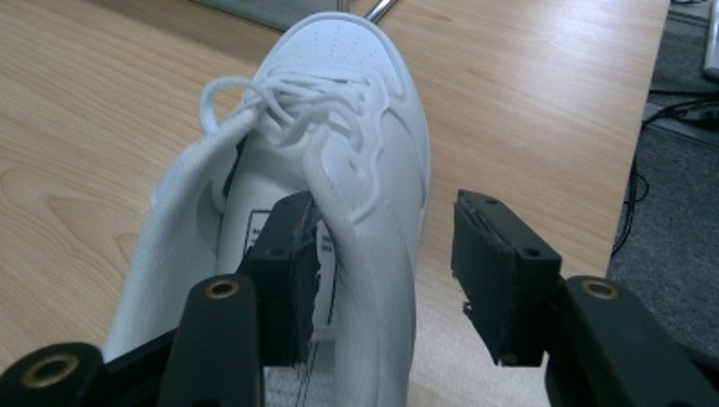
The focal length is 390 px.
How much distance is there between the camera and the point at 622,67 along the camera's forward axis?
0.290m

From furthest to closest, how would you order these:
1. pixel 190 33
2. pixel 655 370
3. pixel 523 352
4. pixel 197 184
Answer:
pixel 190 33 → pixel 197 184 → pixel 523 352 → pixel 655 370

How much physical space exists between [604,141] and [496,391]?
6.85 inches

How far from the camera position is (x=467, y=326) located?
18.8 cm

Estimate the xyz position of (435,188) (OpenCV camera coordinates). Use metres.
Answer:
(0.044, -0.009, 0.231)

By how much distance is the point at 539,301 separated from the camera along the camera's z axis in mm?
74

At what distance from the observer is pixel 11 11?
0.335m

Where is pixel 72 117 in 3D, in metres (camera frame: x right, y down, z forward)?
(-0.198, -0.059, 0.264)

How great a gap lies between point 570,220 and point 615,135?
79mm

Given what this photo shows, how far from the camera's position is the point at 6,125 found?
26.1cm

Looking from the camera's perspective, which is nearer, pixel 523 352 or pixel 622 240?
pixel 523 352

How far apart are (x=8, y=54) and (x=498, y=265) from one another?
0.400 meters

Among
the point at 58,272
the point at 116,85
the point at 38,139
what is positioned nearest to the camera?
the point at 58,272

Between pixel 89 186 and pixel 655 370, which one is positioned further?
pixel 89 186

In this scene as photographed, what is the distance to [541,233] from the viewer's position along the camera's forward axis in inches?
8.46

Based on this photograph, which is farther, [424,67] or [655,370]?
[424,67]

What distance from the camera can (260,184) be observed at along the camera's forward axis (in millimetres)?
150

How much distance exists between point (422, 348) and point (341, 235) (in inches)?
4.66

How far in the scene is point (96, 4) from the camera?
13.41 inches

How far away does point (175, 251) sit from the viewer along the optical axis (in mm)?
113

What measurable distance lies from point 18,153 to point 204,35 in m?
0.156

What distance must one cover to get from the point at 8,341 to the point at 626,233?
1087 mm

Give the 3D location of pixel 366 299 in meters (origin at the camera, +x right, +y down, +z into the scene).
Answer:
(0.002, 0.025, 0.103)
